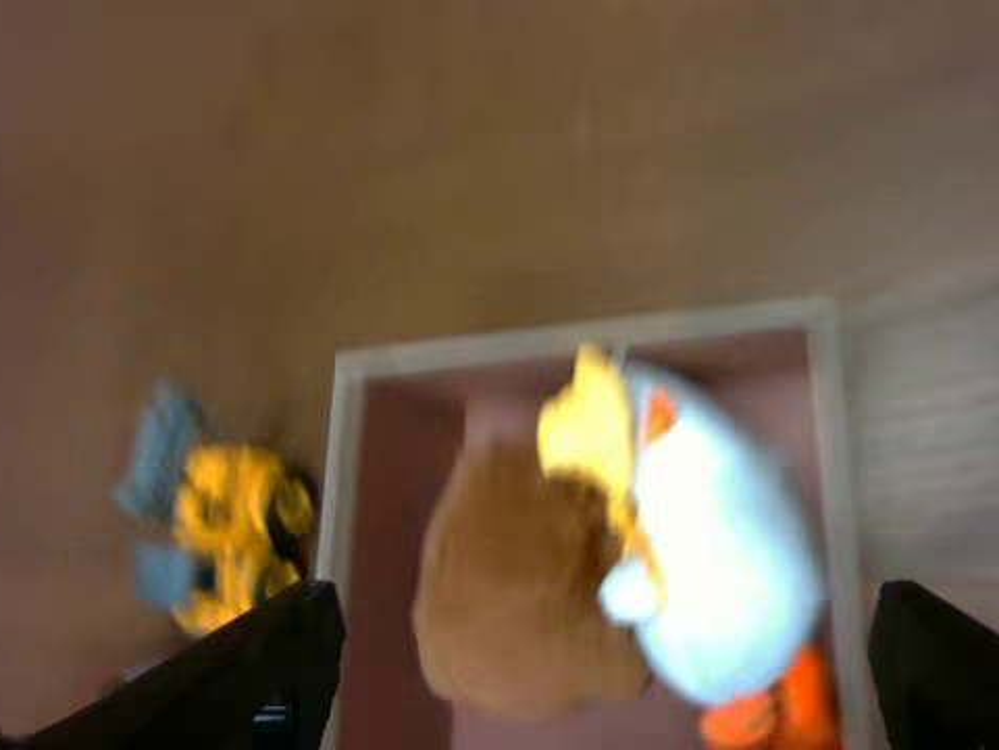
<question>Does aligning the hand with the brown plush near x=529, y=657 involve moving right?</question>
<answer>No.</answer>
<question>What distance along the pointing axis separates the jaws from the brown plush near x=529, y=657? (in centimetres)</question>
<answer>9</answer>
